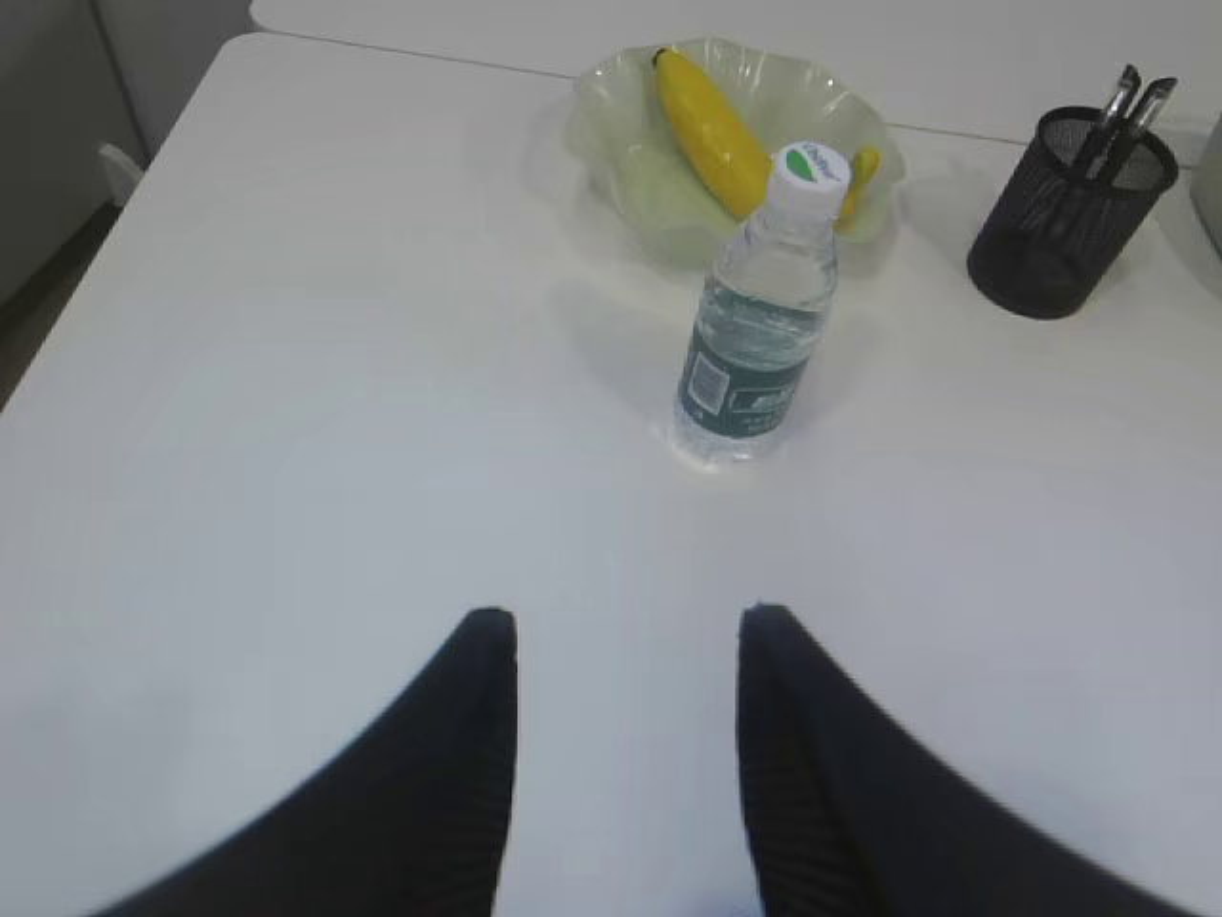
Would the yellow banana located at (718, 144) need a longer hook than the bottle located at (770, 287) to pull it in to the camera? yes
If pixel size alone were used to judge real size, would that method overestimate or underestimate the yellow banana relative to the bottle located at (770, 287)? underestimate
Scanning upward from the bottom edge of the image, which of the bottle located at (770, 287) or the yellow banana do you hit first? the bottle
